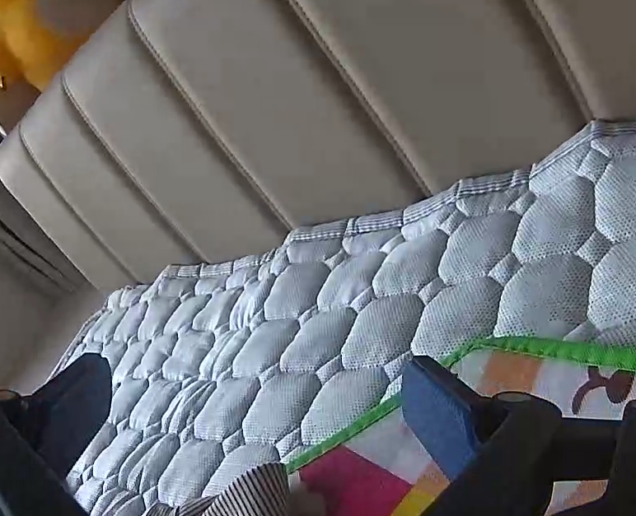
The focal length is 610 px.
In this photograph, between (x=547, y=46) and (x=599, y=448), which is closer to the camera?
(x=599, y=448)

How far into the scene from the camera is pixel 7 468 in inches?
2.74

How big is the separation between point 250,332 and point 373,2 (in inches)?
13.92

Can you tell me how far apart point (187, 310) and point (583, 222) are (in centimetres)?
52.0

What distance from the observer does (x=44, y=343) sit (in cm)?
155.7

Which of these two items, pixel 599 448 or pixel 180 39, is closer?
pixel 599 448

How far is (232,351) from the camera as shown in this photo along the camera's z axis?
0.635 metres

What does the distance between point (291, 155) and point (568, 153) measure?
0.967 ft

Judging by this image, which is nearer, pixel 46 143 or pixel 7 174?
pixel 46 143

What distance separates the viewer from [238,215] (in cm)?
75.5

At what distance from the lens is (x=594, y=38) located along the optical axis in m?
0.418

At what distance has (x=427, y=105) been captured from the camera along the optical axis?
530mm

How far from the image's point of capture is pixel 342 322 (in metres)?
0.549

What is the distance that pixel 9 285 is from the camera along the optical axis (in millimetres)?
1728

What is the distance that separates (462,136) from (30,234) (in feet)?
5.138

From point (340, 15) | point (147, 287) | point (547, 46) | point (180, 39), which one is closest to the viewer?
point (547, 46)

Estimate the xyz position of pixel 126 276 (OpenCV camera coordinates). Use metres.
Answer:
(-0.323, 0.034, 1.007)

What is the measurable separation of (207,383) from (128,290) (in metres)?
0.428

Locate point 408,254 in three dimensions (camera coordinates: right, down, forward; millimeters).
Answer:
(81, -3, 551)

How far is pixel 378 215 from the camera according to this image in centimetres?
64.0

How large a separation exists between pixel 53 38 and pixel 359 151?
64.7 cm

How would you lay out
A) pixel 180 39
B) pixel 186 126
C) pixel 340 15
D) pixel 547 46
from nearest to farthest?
pixel 547 46
pixel 340 15
pixel 180 39
pixel 186 126

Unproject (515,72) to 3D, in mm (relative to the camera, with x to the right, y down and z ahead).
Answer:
(164, -149, 471)
